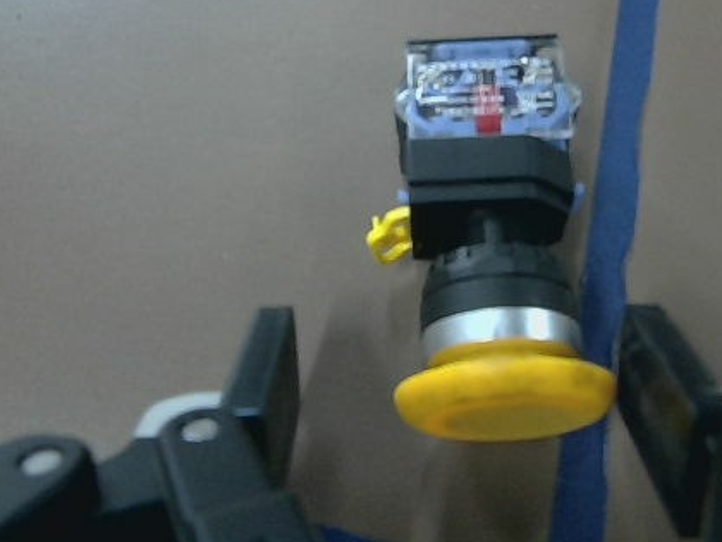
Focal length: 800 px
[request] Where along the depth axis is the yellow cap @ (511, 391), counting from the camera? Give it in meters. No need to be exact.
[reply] 0.13 meters
